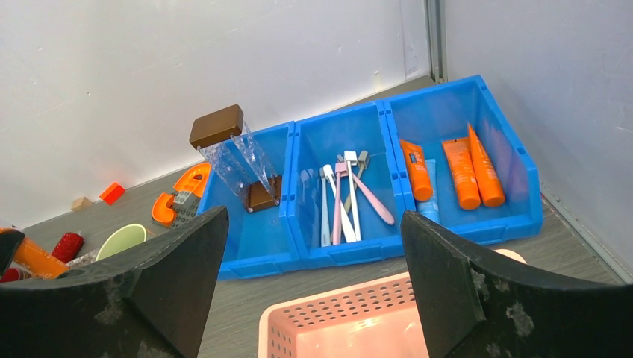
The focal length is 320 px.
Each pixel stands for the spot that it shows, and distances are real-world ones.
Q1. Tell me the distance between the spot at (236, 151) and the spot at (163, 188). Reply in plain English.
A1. About 31.0 centimeters, straight-line.

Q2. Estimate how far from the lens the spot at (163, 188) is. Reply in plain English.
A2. 75.3 centimeters.

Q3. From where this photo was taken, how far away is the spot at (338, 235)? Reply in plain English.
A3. It's 49.5 centimeters away.

